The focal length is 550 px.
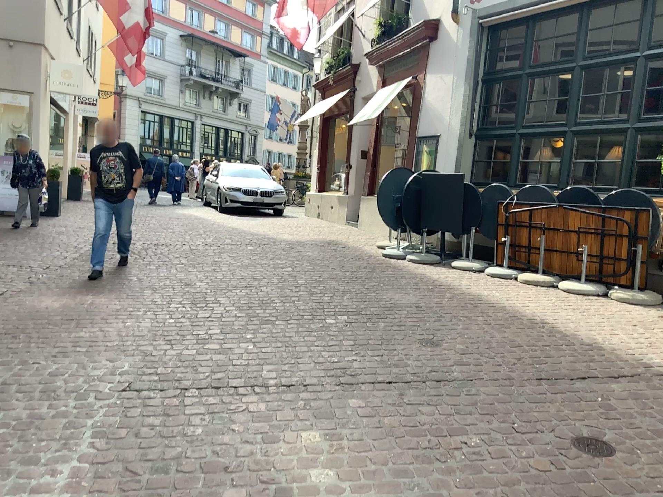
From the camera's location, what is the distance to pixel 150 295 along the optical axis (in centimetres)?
489

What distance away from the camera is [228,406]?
2828mm

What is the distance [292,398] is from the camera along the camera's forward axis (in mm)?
2943

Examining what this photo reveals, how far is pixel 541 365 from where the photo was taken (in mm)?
3529

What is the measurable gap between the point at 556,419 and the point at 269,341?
1.89m

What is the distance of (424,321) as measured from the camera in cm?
445

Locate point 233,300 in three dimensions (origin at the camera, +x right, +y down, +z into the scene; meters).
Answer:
(-0.82, 0.45, 4.87)

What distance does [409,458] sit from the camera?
2385 millimetres

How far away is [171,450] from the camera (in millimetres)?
2398

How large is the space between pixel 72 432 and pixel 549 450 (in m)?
2.16

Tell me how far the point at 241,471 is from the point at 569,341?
9.03 ft

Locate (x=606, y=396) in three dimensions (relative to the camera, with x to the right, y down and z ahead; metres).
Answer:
(1.56, 0.82, 3.07)

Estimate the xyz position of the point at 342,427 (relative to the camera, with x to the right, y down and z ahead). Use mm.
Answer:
(75, 857, 2648)

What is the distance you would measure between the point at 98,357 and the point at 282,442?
5.03 ft

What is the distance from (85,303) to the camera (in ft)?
15.0

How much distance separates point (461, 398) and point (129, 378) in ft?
6.07

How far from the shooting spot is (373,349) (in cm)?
374
